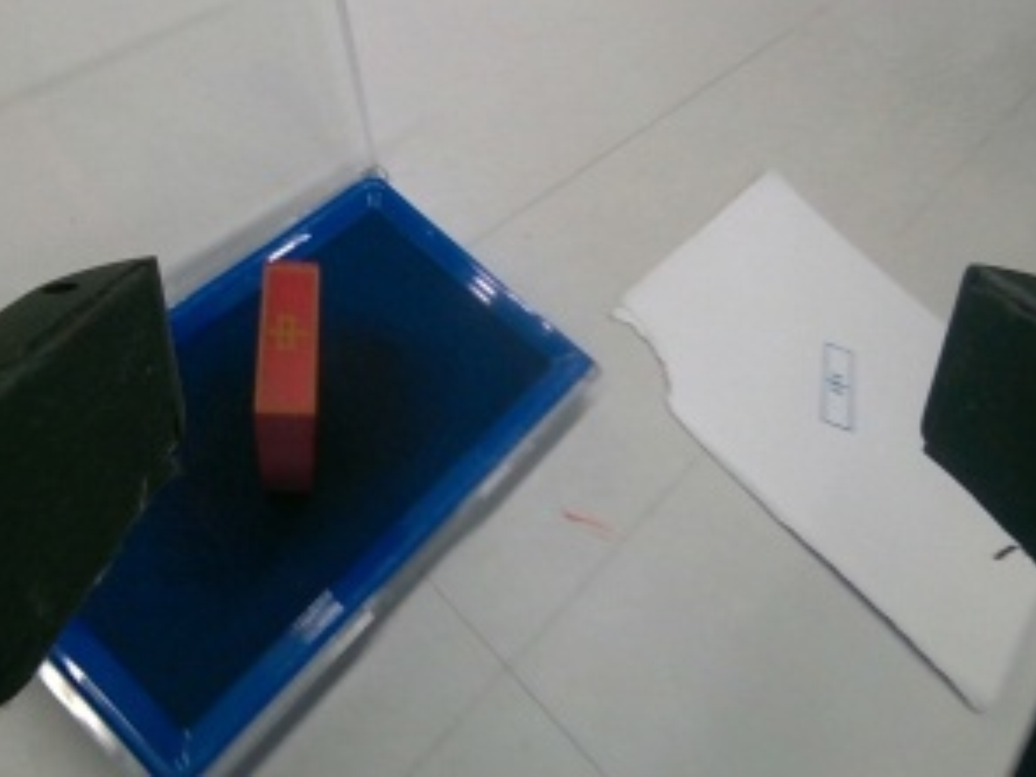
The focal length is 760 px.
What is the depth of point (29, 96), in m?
0.219
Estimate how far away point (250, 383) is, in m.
0.178
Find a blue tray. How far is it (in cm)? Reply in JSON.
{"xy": [495, 295], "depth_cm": 20.4}
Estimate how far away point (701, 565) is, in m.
0.197
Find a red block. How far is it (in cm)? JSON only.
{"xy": [288, 369], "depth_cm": 14.6}
